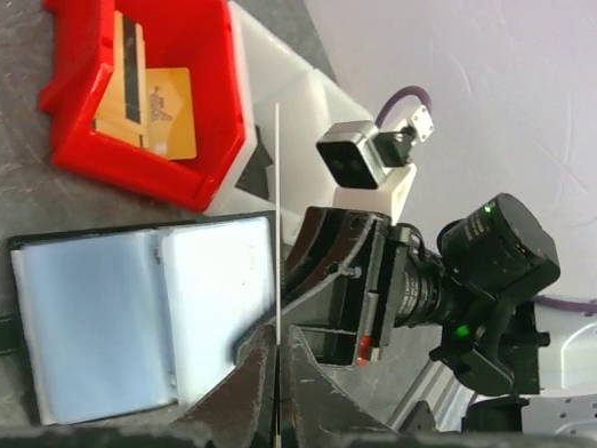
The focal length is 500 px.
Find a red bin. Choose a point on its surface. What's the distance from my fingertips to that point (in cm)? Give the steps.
Where the fingertips would meet: pixel (279, 337), depth ≈ 14.9 cm
Red bin: pixel (187, 33), depth ≈ 40.9 cm
Ahead = object depth − fingertip depth = 40.9 − 14.9 = 26.0 cm
Right of the fingertips ≈ -8.0 cm
Down from the fingertips ≈ -22.0 cm
Straight-line distance = √(ahead² + right² + down²) = √(26.0² + (-8.0)² + (-22.0)²) = 35.0 cm
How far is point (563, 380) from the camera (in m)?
0.371
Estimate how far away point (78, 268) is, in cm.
25.9
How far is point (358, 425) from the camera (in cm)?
7.6
